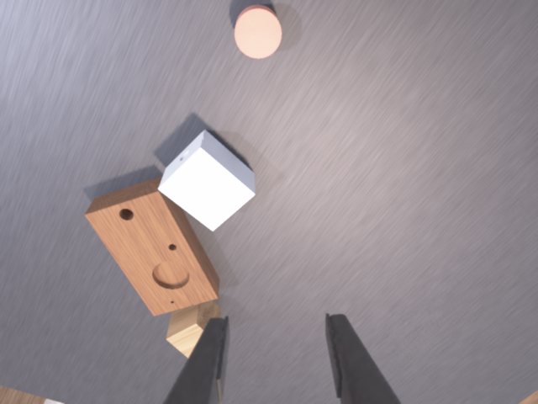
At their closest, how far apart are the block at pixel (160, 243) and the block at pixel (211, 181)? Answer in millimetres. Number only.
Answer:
8
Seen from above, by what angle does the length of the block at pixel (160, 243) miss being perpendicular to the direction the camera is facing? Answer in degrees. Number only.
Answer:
71
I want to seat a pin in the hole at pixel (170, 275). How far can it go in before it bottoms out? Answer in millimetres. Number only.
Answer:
7
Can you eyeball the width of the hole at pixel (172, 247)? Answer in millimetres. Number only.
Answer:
9
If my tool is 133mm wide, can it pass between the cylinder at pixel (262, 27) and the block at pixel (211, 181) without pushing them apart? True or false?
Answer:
False
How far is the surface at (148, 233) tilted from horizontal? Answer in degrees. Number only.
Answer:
0
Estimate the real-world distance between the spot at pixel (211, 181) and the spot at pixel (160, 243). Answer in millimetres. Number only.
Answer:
100
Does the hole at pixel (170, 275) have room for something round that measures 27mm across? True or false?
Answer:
True
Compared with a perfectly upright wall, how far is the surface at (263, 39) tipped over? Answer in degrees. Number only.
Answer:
90
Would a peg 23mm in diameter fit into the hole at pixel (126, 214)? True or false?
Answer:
False
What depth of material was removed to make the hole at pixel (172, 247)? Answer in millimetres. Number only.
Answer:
9
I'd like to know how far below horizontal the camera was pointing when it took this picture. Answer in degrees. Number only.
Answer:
58
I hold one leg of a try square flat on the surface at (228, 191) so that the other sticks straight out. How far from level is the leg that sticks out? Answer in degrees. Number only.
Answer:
90
